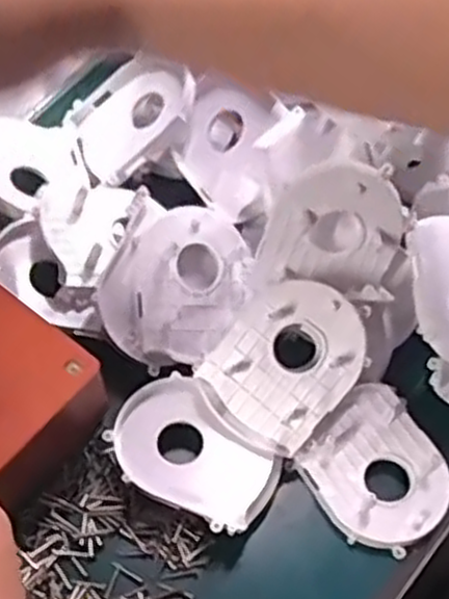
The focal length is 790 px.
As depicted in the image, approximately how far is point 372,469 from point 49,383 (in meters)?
0.170

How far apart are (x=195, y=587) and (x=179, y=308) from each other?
0.472 feet

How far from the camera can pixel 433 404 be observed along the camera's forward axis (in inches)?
16.38

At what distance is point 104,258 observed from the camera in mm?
436

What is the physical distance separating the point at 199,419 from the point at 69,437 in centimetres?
6.6

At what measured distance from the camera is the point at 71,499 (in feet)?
1.278

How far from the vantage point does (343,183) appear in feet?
1.274

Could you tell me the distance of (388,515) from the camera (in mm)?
381

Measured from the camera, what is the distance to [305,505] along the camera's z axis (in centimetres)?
39.3

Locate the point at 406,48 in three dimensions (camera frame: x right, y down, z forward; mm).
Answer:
(66, -88, 314)

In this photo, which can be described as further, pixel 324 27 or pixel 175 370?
pixel 175 370

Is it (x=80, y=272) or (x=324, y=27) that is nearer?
(x=324, y=27)

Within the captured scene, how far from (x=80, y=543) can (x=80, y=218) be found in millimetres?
178

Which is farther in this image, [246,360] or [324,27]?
[246,360]

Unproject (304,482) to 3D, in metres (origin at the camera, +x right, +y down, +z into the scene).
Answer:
(0.041, 0.094, 0.399)

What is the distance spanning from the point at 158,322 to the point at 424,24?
7.24 inches

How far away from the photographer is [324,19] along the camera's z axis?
313 mm

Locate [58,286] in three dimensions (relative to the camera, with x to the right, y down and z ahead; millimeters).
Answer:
(-87, -5, 421)

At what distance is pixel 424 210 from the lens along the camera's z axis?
0.457 meters

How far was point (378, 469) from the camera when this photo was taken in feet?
1.318

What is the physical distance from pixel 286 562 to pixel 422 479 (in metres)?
0.081
